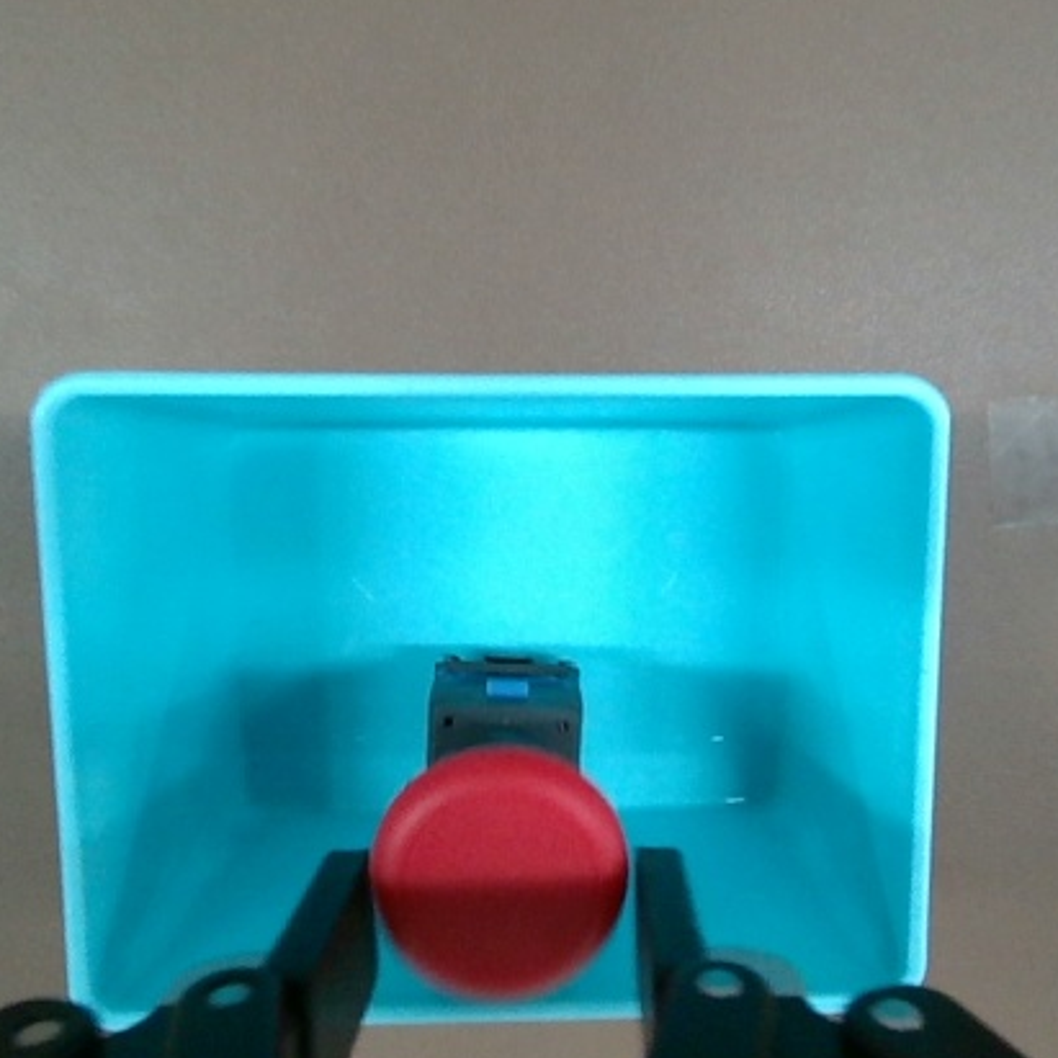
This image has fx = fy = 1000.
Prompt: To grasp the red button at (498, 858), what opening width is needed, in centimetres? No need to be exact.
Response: ~4 centimetres

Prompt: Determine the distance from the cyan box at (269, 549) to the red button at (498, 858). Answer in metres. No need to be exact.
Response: ~0.11 metres

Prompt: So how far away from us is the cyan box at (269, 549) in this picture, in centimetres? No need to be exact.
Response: ~22 centimetres

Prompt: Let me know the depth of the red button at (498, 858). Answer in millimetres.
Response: ~142 millimetres

